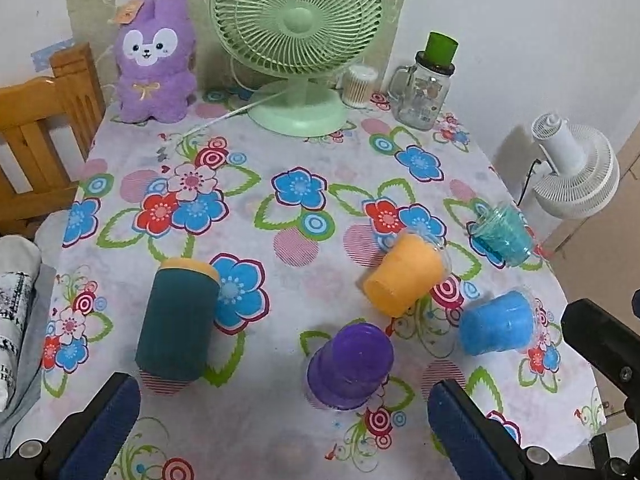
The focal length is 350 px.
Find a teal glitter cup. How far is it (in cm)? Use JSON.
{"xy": [502, 230], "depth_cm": 39.8}
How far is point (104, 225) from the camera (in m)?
0.41
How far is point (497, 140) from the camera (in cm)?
81.0
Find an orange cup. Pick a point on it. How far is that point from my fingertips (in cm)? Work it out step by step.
Where the fingertips would meet: pixel (280, 366), depth ≈ 13.1 cm
Orange cup: pixel (403, 273), depth ≈ 34.4 cm
Ahead = object depth − fingertip depth = 34.4 − 13.1 = 21.3 cm
Right of the fingertips ≈ 12.6 cm
Down from the fingertips ≈ -3.8 cm
Distance = √(ahead² + right² + down²) = √(21.3² + 12.6² + (-3.8)²) = 25.0 cm
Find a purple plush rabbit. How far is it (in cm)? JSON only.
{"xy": [154, 59], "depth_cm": 44.1}
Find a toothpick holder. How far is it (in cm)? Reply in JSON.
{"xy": [359, 84], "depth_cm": 55.7}
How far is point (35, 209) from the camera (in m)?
0.70
